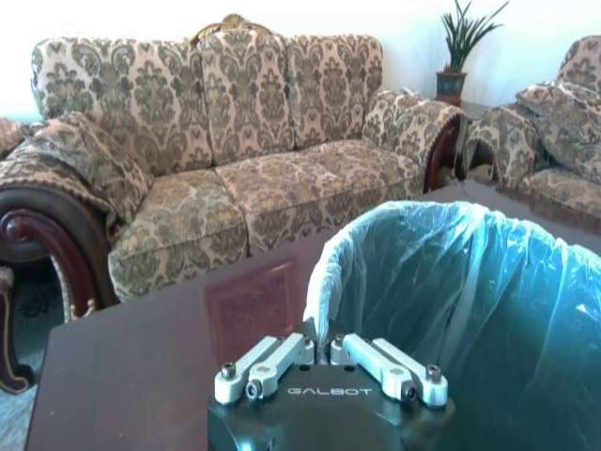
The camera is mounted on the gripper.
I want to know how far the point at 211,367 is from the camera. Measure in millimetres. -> 639 millimetres
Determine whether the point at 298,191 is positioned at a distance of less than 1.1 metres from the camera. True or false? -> false
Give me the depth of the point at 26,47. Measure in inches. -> 58.8 inches
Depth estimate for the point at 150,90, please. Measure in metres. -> 1.527 metres
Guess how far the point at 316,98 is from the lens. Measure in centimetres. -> 194.8 centimetres
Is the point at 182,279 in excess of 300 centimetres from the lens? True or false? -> false
